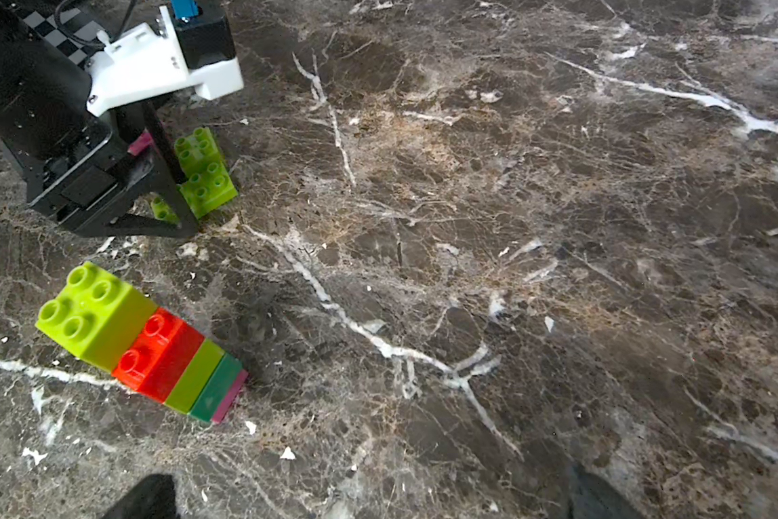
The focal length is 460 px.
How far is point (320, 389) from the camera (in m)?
0.272
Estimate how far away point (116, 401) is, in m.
0.293
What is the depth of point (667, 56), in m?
0.346
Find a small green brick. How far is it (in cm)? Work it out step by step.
Pixel: (97, 314)
Edge pixels: (62, 291), (131, 341)
Size in the image = sqrt((131 - 62)^2 + (341 - 291)^2) = 85 px
Real size: about 3.5 cm
Distance from the camera = focal length * real size / size in the image = 460 * 3.5 / 85 = 18.9 cm
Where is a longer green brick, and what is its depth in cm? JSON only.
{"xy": [229, 368], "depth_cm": 24.3}
